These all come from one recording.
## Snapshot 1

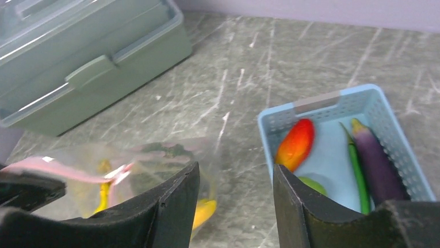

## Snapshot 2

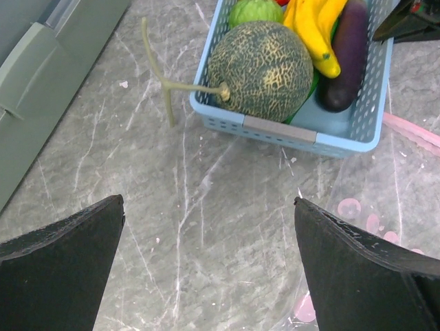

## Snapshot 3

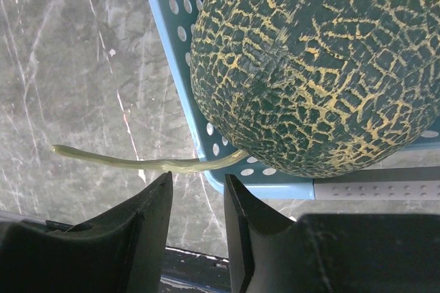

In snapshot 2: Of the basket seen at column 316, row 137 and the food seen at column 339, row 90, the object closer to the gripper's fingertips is the basket.
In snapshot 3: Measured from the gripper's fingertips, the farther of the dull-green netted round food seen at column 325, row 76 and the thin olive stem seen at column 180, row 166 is the dull-green netted round food.
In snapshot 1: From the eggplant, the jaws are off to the left as seen in the photo.
